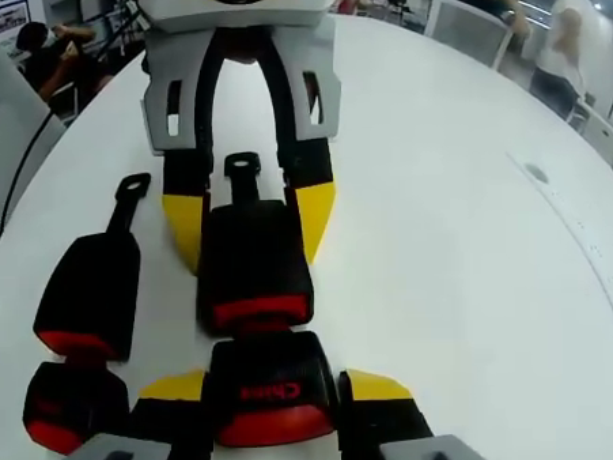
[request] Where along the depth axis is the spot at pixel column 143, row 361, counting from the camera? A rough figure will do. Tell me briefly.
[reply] The distance from the camera to the spot at pixel column 143, row 361 is 12 cm.
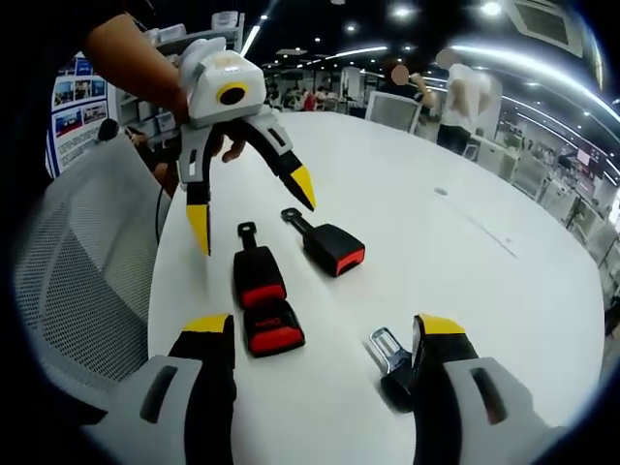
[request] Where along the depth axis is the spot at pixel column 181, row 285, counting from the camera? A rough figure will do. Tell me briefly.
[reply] The distance from the camera to the spot at pixel column 181, row 285 is 22 cm.
